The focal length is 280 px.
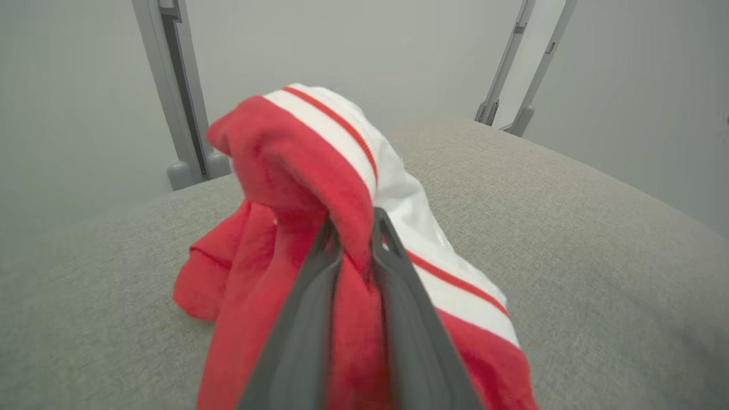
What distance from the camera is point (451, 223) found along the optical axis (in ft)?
0.822

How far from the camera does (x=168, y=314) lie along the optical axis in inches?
6.12

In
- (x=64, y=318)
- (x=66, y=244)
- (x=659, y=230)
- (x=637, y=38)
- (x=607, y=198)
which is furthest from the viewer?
(x=637, y=38)

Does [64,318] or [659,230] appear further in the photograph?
[659,230]

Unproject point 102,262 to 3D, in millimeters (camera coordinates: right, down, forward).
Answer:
(-176, 43, 180)

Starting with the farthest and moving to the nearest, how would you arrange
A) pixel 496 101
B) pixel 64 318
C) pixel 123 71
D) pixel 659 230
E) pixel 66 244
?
1. pixel 496 101
2. pixel 123 71
3. pixel 659 230
4. pixel 66 244
5. pixel 64 318

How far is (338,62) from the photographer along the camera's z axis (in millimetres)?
588

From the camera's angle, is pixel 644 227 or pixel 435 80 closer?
pixel 644 227

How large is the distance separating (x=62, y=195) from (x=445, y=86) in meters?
0.916

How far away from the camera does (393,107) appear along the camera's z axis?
2.520 ft

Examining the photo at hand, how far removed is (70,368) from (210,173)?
0.461 m

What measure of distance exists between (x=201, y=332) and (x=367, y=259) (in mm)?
124

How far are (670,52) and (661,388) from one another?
95.4cm

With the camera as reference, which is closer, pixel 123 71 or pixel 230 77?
pixel 123 71

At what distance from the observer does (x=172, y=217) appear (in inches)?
8.82

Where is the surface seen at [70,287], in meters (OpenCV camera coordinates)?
(-0.182, 0.055, 0.163)

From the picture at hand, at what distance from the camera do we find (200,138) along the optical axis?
1.639 ft

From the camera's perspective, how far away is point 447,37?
751 mm

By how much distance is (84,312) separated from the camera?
15.0cm

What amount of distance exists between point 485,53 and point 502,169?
29.14 inches

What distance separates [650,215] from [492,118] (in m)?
0.897

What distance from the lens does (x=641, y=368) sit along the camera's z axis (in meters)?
0.170

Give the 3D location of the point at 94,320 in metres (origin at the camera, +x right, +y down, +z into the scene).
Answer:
(-0.151, 0.068, 0.148)
